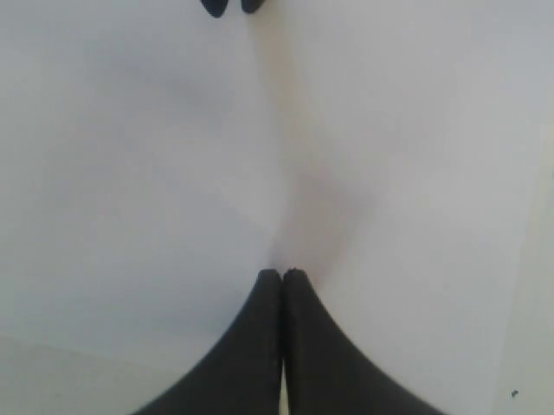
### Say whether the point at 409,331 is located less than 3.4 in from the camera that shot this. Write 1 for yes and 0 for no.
0

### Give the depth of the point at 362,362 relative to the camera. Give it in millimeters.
About 74 mm from the camera.

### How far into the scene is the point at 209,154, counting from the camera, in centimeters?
13.2 cm, roughly.

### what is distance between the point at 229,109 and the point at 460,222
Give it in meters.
Close to 0.096 m.

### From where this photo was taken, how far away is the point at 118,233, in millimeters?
122 mm from the camera.

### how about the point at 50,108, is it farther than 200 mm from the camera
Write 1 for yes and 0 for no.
0

